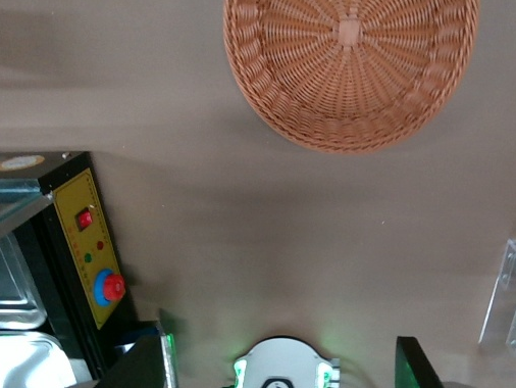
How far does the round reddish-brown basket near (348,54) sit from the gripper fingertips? 0.441 meters away.
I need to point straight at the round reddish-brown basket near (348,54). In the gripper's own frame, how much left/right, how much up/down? Shift 0.062 meters right and 0.200 meters up.
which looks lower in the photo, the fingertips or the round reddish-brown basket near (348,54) In the photo, the fingertips appear lower than the round reddish-brown basket near (348,54).
